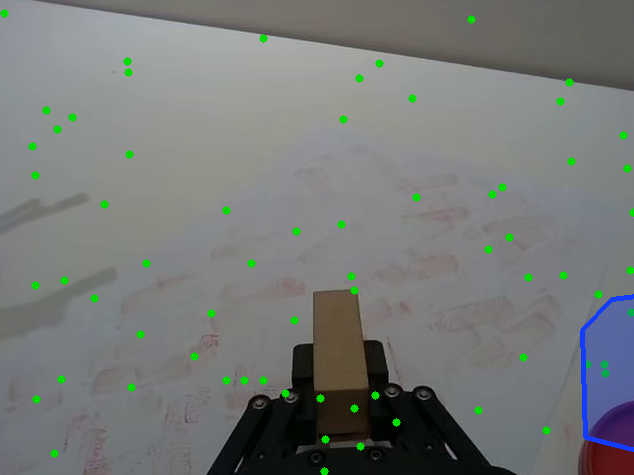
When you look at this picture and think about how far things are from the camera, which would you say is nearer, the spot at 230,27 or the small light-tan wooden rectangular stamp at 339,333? The small light-tan wooden rectangular stamp at 339,333.
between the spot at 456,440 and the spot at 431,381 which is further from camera The spot at 431,381.
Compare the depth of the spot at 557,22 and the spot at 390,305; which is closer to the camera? The spot at 390,305.
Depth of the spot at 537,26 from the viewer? 35.4 cm.
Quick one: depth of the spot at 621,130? 30.3 cm.
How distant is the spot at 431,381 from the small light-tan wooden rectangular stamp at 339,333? 4.8 cm.
